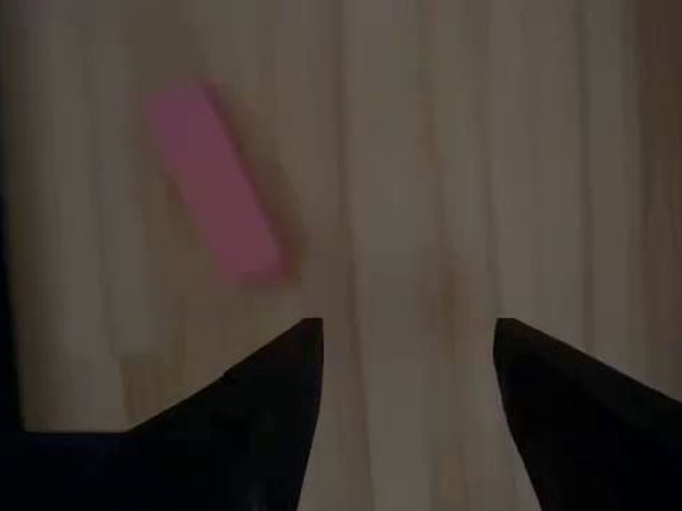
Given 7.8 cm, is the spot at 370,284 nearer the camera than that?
nope

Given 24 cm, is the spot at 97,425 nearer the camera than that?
yep

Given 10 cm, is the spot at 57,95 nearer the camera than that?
nope

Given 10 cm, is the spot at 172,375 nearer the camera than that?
nope

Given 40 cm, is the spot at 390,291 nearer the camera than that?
yep

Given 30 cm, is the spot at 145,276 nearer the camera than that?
yep

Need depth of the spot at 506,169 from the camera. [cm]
18.0 cm

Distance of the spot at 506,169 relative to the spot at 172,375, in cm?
15.5 cm

